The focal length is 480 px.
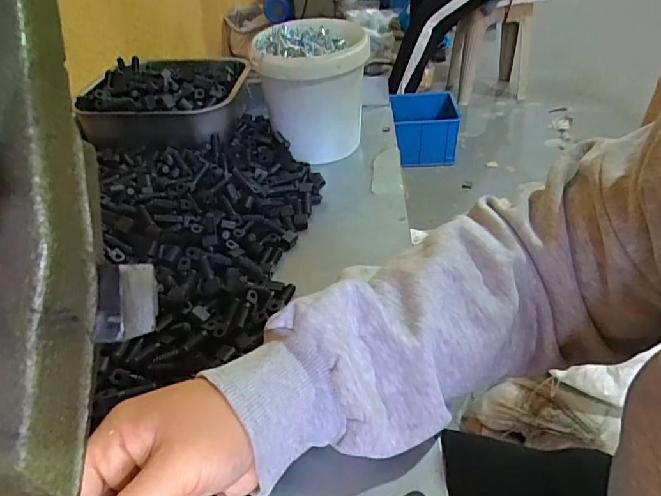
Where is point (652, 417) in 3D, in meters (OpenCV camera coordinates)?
(0.172, 0.091, 0.257)

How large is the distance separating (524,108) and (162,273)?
96.35 inches

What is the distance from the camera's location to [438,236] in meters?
0.309

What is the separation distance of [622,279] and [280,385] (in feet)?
0.638

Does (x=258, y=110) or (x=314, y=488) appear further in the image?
(x=258, y=110)

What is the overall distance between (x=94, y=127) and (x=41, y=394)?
0.444 m

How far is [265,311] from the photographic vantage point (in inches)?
14.12

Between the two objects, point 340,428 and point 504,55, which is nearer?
point 340,428

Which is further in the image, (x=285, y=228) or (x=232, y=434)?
(x=285, y=228)

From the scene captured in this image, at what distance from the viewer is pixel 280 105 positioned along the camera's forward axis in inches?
19.80

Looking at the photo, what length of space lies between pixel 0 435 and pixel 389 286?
21.6 centimetres

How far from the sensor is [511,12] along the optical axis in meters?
2.207

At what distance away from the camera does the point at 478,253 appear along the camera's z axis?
0.986ft

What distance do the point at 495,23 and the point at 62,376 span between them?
8.775 feet

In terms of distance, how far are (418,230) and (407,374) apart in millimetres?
1467

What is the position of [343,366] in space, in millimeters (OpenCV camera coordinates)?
(7, 61, 244)

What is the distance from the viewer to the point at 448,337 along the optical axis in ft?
0.915

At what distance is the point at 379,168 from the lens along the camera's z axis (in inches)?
20.54

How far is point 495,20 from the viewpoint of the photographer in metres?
2.331

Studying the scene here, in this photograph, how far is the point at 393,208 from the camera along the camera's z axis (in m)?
0.466

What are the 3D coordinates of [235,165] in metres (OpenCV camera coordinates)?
(-0.097, -0.084, 0.485)

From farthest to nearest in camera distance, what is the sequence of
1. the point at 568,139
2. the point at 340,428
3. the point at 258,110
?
1. the point at 568,139
2. the point at 258,110
3. the point at 340,428

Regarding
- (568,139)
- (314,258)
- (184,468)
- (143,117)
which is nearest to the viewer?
(184,468)
